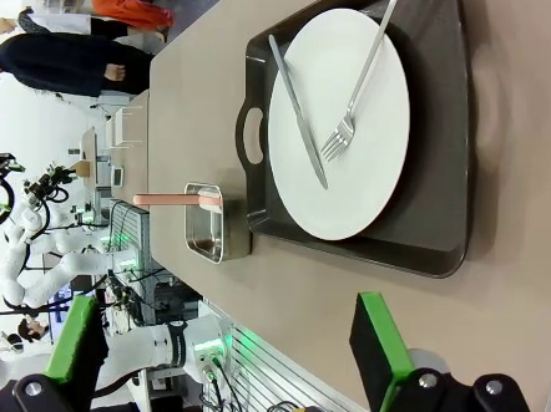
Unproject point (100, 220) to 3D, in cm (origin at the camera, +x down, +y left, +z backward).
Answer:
(14.0, 152.9, -375.6)

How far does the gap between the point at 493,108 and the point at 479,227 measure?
0.100 meters

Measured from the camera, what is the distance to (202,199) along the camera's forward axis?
2.422 ft

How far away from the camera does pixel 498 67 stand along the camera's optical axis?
331 mm

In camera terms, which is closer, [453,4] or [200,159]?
[453,4]

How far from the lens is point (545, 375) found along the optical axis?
0.297 meters

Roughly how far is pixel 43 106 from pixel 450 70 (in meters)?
4.530

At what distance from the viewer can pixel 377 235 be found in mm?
474

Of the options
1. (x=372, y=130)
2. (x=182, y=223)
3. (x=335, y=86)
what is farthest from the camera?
(x=182, y=223)

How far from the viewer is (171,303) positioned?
2.422 m

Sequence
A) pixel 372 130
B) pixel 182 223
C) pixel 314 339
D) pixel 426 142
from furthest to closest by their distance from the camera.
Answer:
pixel 182 223 > pixel 314 339 > pixel 372 130 > pixel 426 142

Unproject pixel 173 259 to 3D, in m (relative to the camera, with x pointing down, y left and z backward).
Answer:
(0.136, 0.254, -1.112)

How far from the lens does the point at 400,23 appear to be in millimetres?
419

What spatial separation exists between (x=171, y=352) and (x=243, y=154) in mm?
688

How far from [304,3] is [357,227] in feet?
1.038

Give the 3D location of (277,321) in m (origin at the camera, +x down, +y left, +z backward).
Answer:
(0.175, -0.004, -0.667)

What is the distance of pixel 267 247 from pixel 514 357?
426 millimetres

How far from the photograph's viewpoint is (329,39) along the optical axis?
0.493m

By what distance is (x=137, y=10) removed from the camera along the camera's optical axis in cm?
398.5

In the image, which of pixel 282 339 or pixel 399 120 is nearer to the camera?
pixel 399 120

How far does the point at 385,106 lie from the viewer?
423 mm

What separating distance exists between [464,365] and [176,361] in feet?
3.059

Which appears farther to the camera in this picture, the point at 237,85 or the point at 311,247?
the point at 237,85
